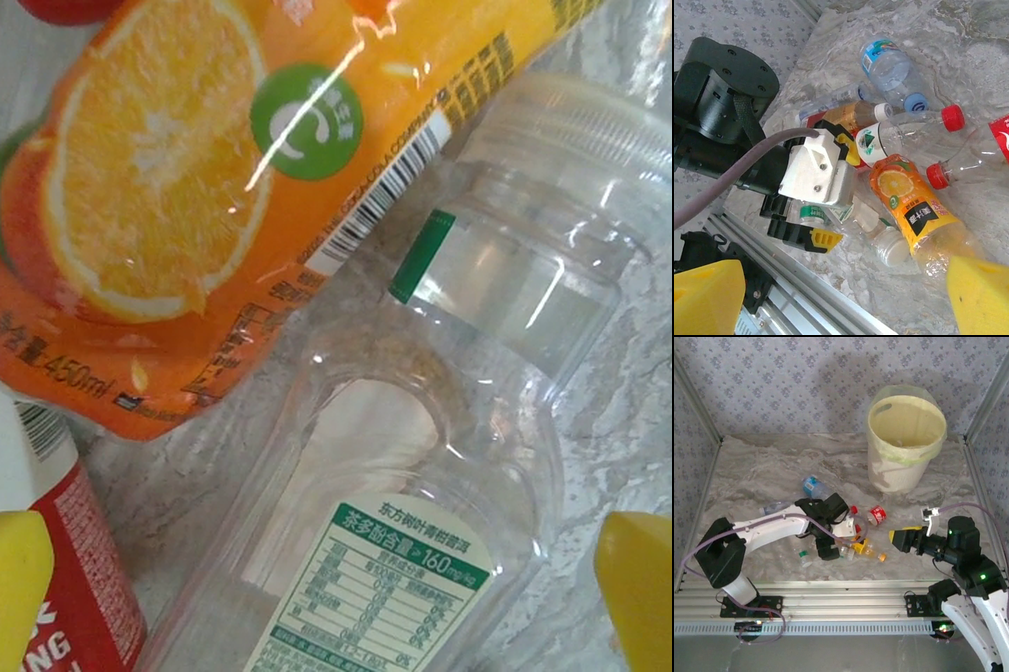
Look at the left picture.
Question: Can you tell me the distance from the gripper's fingers to the orange-label bottle @ 209,183, in mm?
Answer: 61 mm in a straight line.

Question: Move the end effector until it points at the green-label bottle @ 420,491 — how far in each direction, sideways and vertical, in mm?
Answer: The move is 17 mm to the right and 7 mm up.

Question: Is the red-and-white label @ 87,574 beyond where the jaws end up after a 10 mm advance along their pointing direction? (yes/no)
Answer: yes

Question: The red-and-white label @ 87,574, left or right of the fingertips, and how much, in mm?
Answer: From here, 54 mm to the left.

Question: How much further along its pointing direction must the tool tip go to reach the level of the white cap @ 587,155, in mm?
Answer: The white cap @ 587,155: 26 mm.

